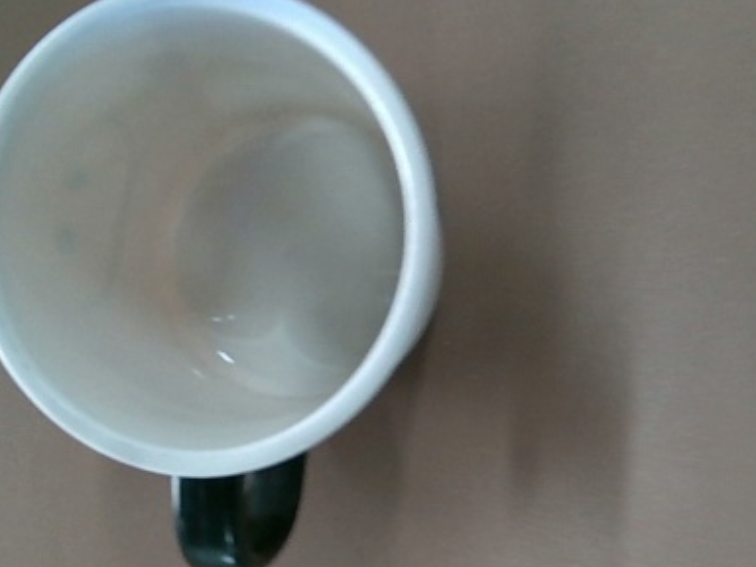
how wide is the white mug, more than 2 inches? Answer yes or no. Yes
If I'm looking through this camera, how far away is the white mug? About 9.2 inches
